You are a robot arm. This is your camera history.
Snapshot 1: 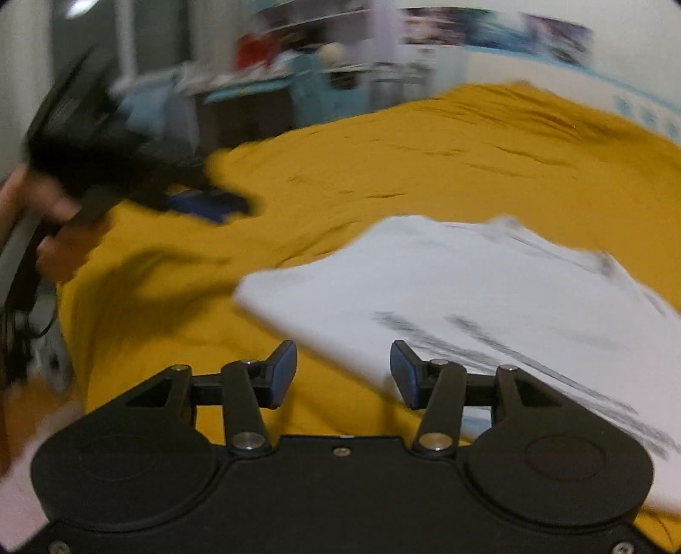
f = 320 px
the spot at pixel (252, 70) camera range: 1.85 m
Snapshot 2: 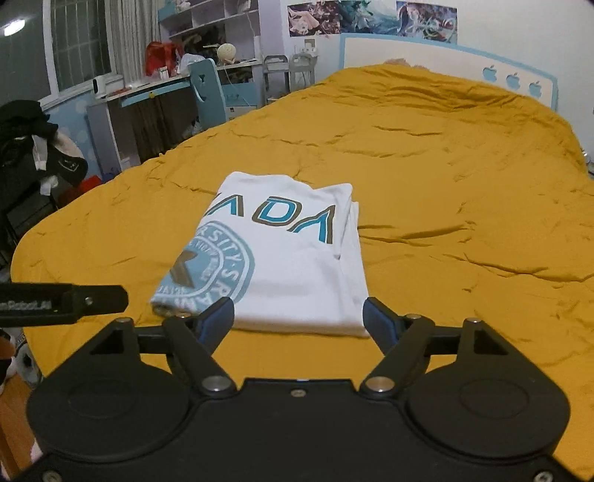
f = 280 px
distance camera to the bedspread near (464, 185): 0.58 m
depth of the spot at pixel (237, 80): 1.68 m
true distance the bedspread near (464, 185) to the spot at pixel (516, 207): 0.15 m
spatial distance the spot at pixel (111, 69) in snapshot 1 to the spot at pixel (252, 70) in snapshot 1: 1.07 m
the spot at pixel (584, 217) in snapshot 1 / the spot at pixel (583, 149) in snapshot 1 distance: 0.81 m
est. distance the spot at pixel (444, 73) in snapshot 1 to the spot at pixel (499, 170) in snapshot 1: 1.41 m
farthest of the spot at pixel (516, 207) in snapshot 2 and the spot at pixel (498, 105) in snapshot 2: the spot at pixel (498, 105) in snapshot 2
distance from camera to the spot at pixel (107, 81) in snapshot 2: 1.61 m
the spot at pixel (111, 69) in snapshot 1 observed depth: 1.39 m
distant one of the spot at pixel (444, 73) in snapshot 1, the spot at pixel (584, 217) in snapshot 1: the spot at pixel (444, 73) in snapshot 1
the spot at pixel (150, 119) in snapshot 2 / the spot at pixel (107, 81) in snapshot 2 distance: 0.67 m
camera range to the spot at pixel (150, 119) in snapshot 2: 2.24 m
